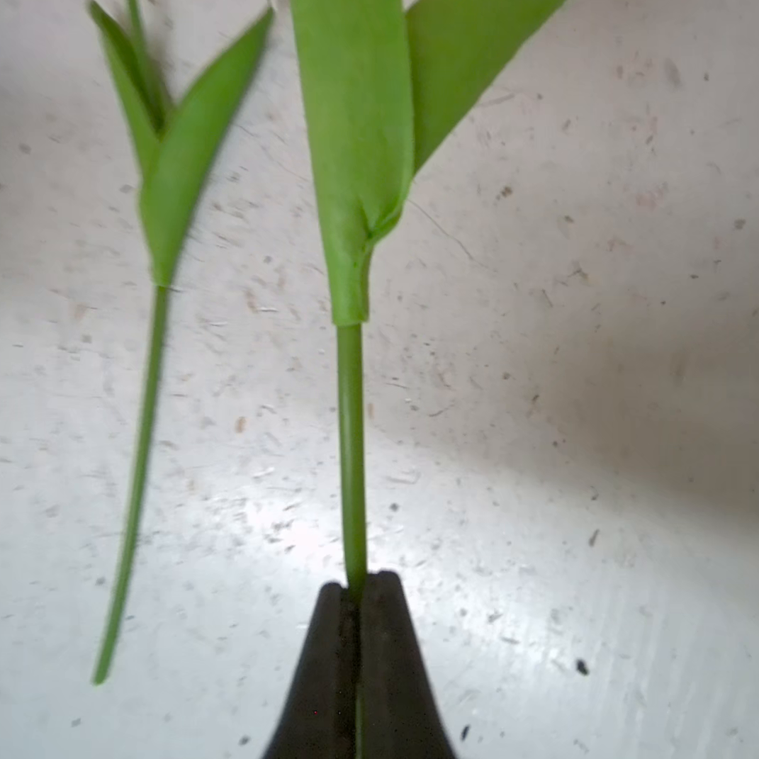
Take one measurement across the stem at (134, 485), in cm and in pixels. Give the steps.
True size ≈ 16.6 cm
Edge pixels: (103, 682), (166, 287)
Size in pixels = √((166 - 103)² + (682 - 287)²) = 400 px
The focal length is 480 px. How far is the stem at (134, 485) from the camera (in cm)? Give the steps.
Depth = focal length × true size / size in pixels = 480 × 16.6 / 400 = 19.9 cm
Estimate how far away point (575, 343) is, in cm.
16.3
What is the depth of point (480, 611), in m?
0.17
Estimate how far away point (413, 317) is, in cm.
17.8
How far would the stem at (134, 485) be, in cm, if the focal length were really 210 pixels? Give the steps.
Depth = focal length × true size / size in pixels = 210 × 16.6 / 400 = 8.7 cm
